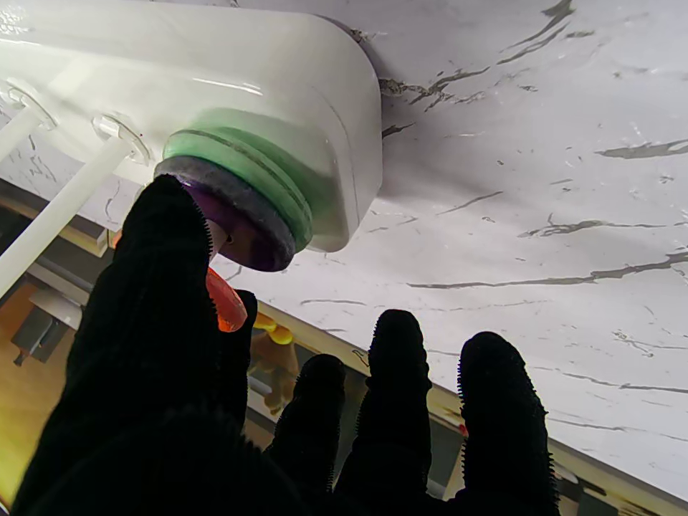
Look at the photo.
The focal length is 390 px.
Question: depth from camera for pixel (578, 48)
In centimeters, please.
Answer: Looks like 9.7 centimeters.

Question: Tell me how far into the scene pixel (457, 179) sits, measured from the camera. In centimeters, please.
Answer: It's 14.7 centimeters away.

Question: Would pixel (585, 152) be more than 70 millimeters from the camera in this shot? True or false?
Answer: true

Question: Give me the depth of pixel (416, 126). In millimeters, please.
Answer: Somewhere near 135 millimeters.

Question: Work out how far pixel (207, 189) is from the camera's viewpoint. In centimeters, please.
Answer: About 10.9 centimeters.

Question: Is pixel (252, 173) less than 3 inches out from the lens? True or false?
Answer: false

